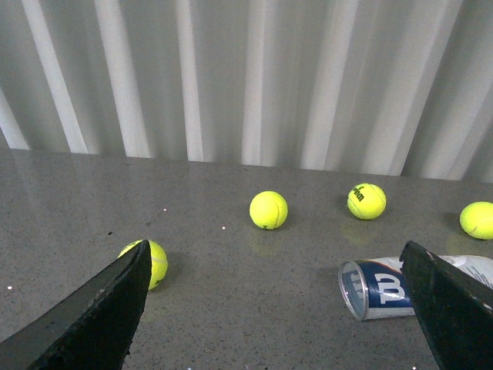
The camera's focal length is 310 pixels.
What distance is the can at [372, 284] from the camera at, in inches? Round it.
15 inches
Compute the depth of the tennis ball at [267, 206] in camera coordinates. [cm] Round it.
52 centimetres
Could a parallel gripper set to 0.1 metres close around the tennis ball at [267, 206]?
Yes
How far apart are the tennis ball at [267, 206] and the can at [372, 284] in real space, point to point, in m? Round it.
0.21 metres
